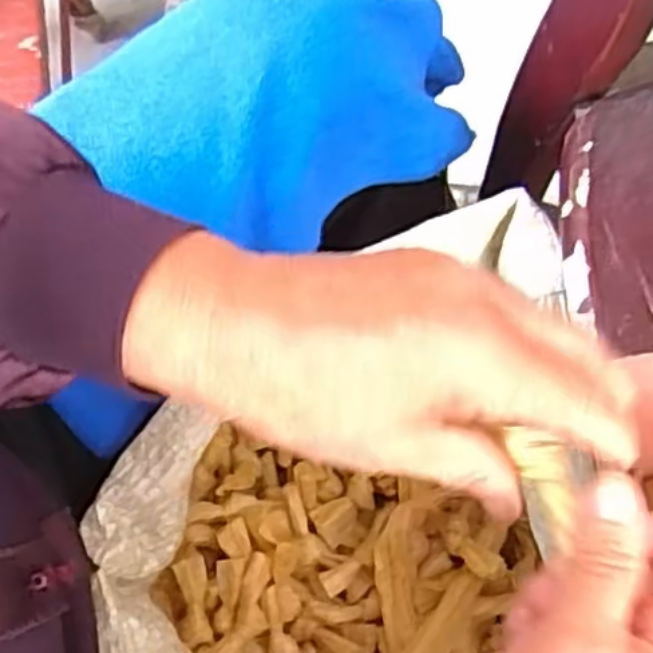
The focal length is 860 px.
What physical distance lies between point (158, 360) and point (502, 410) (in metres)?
0.101

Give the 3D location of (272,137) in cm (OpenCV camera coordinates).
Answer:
(-2.6, -9.3, 43.5)

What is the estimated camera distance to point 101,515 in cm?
42.6

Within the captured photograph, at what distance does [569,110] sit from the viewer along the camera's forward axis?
0.478m

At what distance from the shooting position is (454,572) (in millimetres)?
527

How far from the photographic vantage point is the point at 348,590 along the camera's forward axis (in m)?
0.525

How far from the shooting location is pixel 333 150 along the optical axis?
454mm

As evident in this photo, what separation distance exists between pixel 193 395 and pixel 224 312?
2.6cm

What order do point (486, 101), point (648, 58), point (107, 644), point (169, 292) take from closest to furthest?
point (169, 292)
point (107, 644)
point (648, 58)
point (486, 101)

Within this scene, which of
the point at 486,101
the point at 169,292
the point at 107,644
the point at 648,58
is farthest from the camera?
the point at 486,101

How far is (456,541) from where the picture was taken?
522mm

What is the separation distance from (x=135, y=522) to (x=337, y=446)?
0.223m

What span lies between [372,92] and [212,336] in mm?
247

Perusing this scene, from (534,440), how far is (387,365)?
7.3cm

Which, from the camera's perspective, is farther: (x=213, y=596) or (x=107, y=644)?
(x=213, y=596)

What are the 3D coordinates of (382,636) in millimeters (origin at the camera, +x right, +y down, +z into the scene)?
(34, 189, 508)

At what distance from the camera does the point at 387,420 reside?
0.243 meters

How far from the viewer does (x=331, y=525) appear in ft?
1.752

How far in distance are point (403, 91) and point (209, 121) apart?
10.8 cm

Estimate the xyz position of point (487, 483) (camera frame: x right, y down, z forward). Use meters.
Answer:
(0.053, 0.051, 0.273)

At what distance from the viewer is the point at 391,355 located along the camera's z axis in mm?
238
